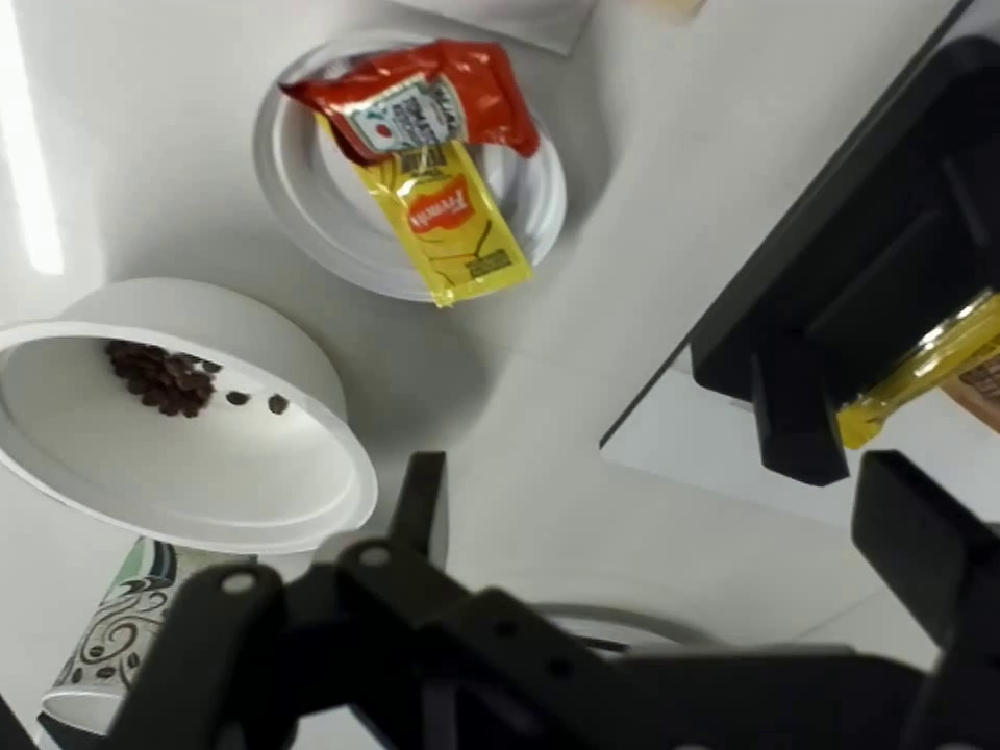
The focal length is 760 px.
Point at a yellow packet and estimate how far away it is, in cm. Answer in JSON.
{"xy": [427, 189], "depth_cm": 23.0}
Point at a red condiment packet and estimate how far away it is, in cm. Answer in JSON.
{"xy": [431, 95], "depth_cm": 20.4}
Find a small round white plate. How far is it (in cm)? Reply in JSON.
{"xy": [329, 215], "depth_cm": 25.1}
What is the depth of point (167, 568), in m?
0.383
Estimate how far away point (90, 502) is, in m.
0.328
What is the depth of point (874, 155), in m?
0.207
